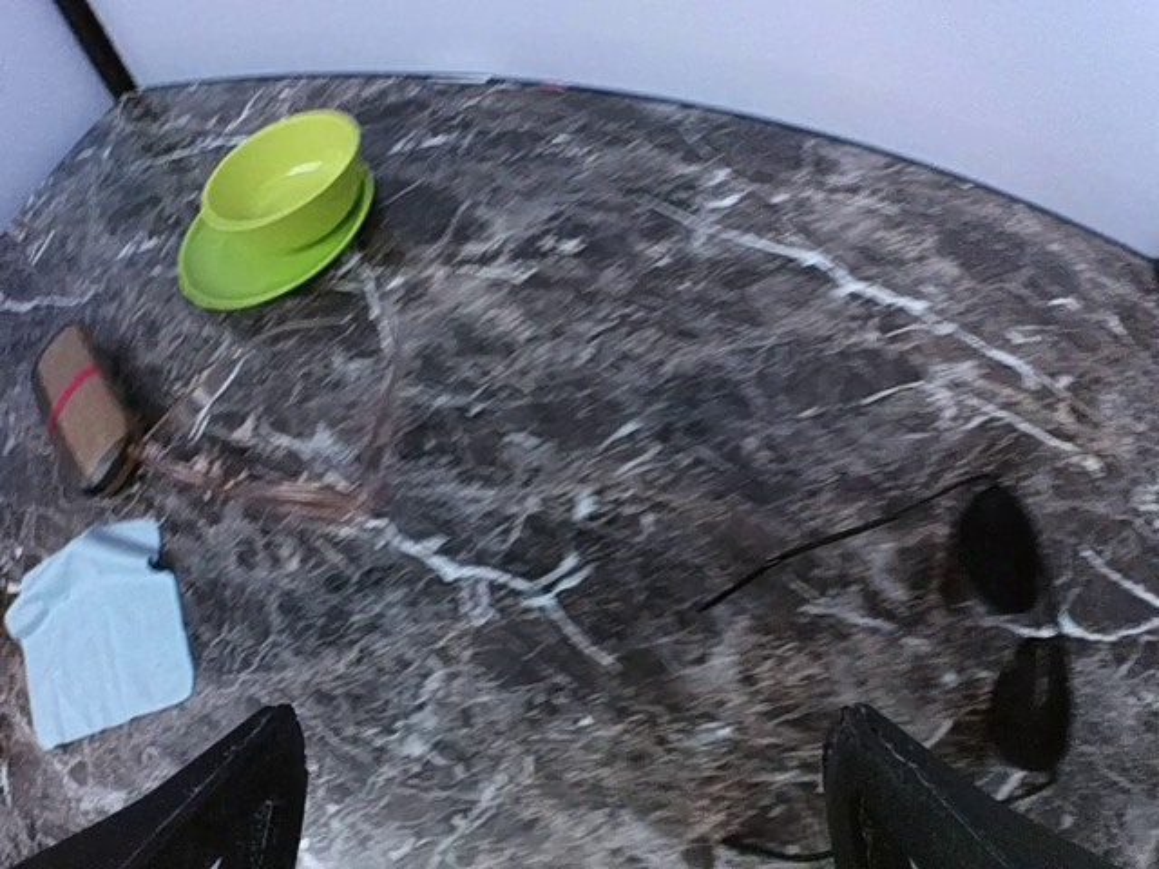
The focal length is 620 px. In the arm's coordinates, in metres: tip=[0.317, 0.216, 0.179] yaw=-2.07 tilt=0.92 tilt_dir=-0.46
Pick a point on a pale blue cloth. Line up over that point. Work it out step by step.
Pale blue cloth: at (95, 620)
Where the gripper would land: (588, 737)
Error right in the picture ≈ -0.284 m
Error up in the picture ≈ 0.038 m
Picture right, in the arm's axes = (cos(yaw), sin(yaw)) = (cos(-2.07), sin(-2.07)) = (-0.479, -0.878)
Picture up, in the arm's axes = (-sin(yaw), cos(yaw)) = (0.878, -0.479)
Move = error right × picture right + error up × picture up = -0.284 × (-0.479, -0.878) + 0.038 × (0.878, -0.479) = (0.169, 0.231) m
Target = tip + move = (0.317, 0.216) + (0.169, 0.231) = (0.486, 0.447) m
Length of the move = √(0.169² + 0.231²) = 0.286 m
Lined up already (within 0.02 m)? 0.286 ≥ 0.02, so no
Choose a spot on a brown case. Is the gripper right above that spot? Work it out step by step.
Brown case: at (86, 417)
Where the gripper would land: (588, 737)
Error right in the picture ≈ -0.296 m
Error up in the picture ≈ 0.152 m
Picture right, in the arm's axes = (cos(yaw), sin(yaw)) = (cos(-2.07), sin(-2.07)) = (-0.479, -0.878)
Picture up, in the arm's axes = (-sin(yaw), cos(yaw)) = (0.878, -0.479)
Move = error right × picture right + error up × picture up = -0.296 × (-0.479, -0.878) + 0.152 × (0.878, -0.479) = (0.275, 0.187) m
Target = tip + move = (0.317, 0.216) + (0.275, 0.187) = (0.592, 0.403) m
Length of the move = √(0.275² + 0.187²) = 0.333 m
Lined up (within 0.02 m)? 0.333 ≥ 0.02, so no
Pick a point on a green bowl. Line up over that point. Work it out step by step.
Green bowl: at (283, 189)
Where the gripper would land: (588, 737)
Error right in the picture ≈ -0.209 m
Error up in the picture ≈ 0.344 m
Picture right, in the arm's axes = (cos(yaw), sin(yaw)) = (cos(-2.07), sin(-2.07)) = (-0.479, -0.878)
Picture up, in the arm's axes = (-sin(yaw), cos(yaw)) = (0.878, -0.479)
Move = error right × picture right + error up × picture up = -0.209 × (-0.479, -0.878) + 0.344 × (0.878, -0.479) = (0.402, 0.019) m
Target = tip + move = (0.317, 0.216) + (0.402, 0.019) = (0.719, 0.235) m
Length of the move = √(0.402² + 0.019²) = 0.402 m
Lined up already (within 0.02 m)? 0.402 ≥ 0.02, so no
